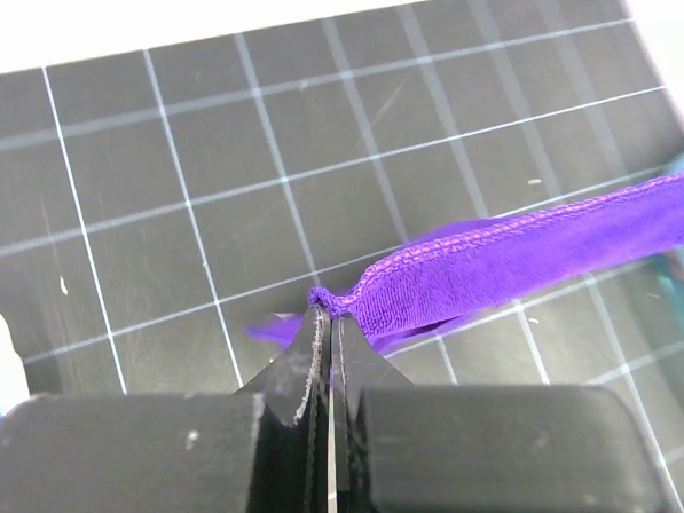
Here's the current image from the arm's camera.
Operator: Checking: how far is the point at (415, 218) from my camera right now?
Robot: 20.4 inches
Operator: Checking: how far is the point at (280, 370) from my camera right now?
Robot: 3.5 inches
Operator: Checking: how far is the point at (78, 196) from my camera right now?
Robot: 17.9 inches
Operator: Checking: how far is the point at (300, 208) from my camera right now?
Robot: 19.5 inches
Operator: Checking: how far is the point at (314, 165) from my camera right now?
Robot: 20.0 inches
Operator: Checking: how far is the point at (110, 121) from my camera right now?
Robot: 18.7 inches
